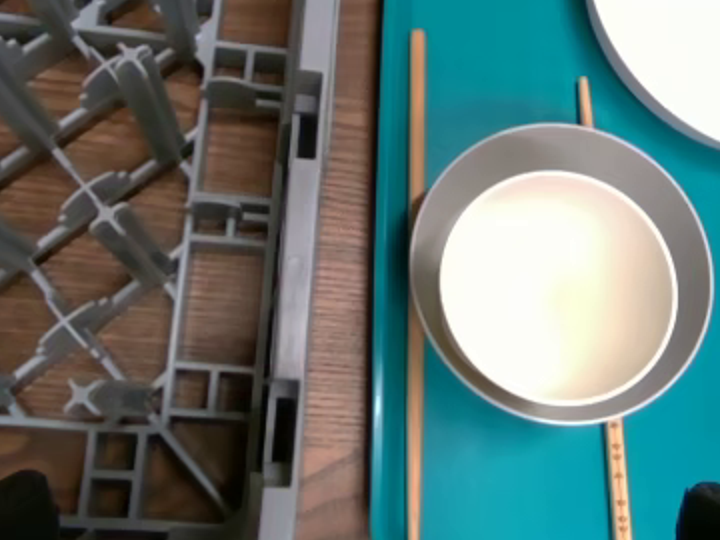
From where the picture was taken, the grey bowl located at [569, 149] is about 26 cm away.
The camera is separated from the cup located at [559, 287] by 21 cm.
In the comparison between the surface at [455, 27] and the surface at [585, 375], the closer to the camera is the surface at [585, 375].
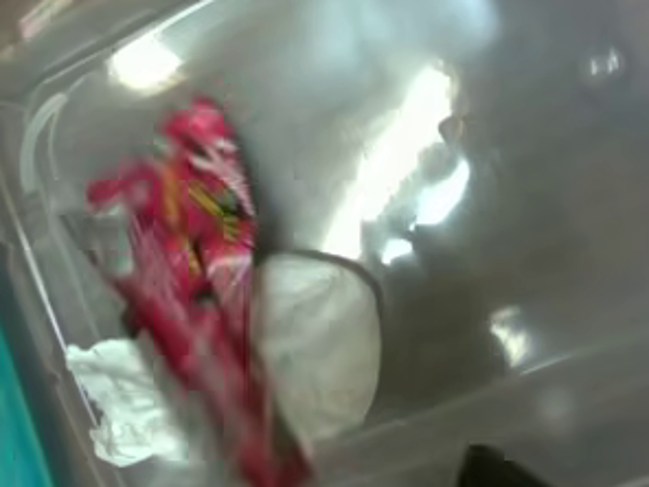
From where the picture was taken, the surface at [621, 365] is about 24 cm away.
The camera is separated from the tissue located at [117, 409] by 23 cm.
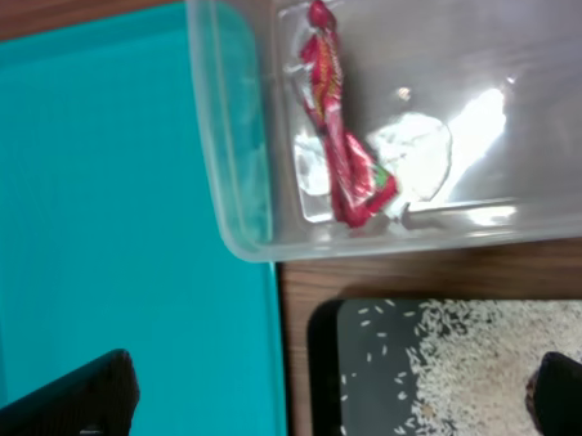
From where the picture was taken, the surface at [571, 151] is about 25 cm away.
The camera is separated from the wrapper located at [337, 133] by 24 cm.
